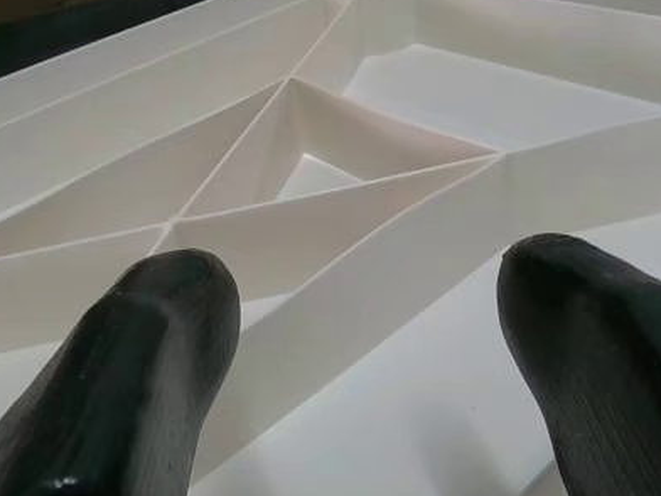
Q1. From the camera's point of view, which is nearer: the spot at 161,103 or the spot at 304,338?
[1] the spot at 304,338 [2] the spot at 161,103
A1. [1]

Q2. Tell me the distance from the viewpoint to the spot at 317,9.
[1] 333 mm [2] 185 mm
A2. [1]

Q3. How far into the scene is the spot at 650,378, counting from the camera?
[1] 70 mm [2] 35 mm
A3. [1]

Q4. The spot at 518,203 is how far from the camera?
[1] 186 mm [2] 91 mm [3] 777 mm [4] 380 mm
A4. [1]

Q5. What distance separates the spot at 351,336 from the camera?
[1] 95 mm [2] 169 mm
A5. [2]

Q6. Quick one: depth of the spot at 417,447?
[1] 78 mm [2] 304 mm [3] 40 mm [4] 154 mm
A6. [4]

